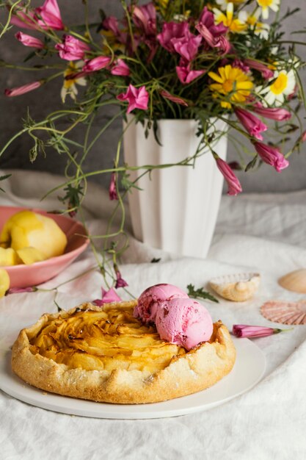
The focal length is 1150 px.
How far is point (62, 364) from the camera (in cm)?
104.3
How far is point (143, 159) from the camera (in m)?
1.391
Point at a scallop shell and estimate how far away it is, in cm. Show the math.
Position in the image: (236, 286)
Endpoints: (210, 286), (258, 284)
Apparent size = √((258 - 210)² + (286 - 284)²) = 48 px
Actual size ≈ 5.4 cm
Distance from the camera = focal length × actual size / apparent size = 1150 × 5.4 / 48 = 129.4 cm
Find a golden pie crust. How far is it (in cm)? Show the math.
Position in the image: (115, 356)
Endpoints: (14, 350), (232, 365)
Apparent size = √((232 - 14)² + (365 - 350)²) = 219 px
Actual size ≈ 19.9 cm
Distance from the camera = focal length × actual size / apparent size = 1150 × 19.9 / 219 = 104.5 cm
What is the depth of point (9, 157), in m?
1.727
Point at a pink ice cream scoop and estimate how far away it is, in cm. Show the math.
Position in the image: (183, 322)
Endpoints: (156, 314), (212, 331)
Apparent size = √((212 - 156)² + (331 - 314)²) = 59 px
Actual size ≈ 5.5 cm
Distance from the camera = focal length × actual size / apparent size = 1150 × 5.5 / 59 = 107.2 cm
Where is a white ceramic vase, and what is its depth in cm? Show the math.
Position in the image: (174, 187)
Endpoints: (165, 120), (184, 255)
Apparent size = √((184 - 165)² + (255 - 120)²) = 136 px
Actual size ≈ 16.7 cm
Distance from the camera = focal length × actual size / apparent size = 1150 × 16.7 / 136 = 141.2 cm
